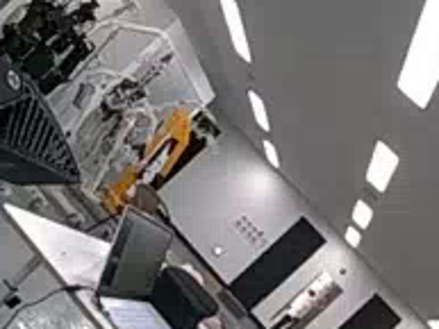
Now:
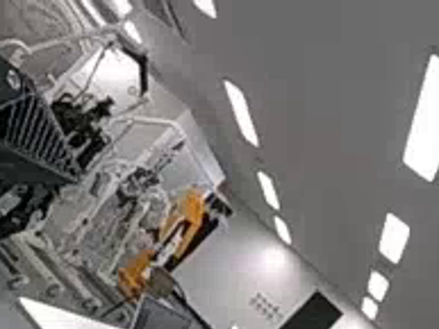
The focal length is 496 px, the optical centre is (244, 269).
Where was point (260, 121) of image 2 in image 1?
[254, 37]
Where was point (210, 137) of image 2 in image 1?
[200, 50]
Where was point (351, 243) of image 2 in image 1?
[340, 170]
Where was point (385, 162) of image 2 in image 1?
[378, 88]
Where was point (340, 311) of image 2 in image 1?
[323, 239]
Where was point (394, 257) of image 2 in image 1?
[380, 186]
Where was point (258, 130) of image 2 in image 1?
[251, 44]
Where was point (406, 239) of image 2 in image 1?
[393, 168]
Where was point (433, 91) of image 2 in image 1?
[434, 13]
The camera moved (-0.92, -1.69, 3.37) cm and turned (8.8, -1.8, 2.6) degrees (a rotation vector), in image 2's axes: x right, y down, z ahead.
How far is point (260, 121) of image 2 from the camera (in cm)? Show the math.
In image 1: (254, 37)
Lens distortion: small
Without the rotation = (254, 37) rotated by (-8.8, 1.8, -2.6) degrees = (260, 124)
Disparity in y = 124 - 121 = 3 px, too small to triangulate
Depth ≈ 576.5 cm
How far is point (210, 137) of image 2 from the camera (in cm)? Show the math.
In image 1: (200, 50)
Lens distortion: small
Without the rotation = (200, 50) rotated by (-8.8, 1.8, -2.6) degrees = (210, 138)
Disparity in y = 138 - 137 = 1 px, too small to triangulate
Depth ≈ 812.3 cm
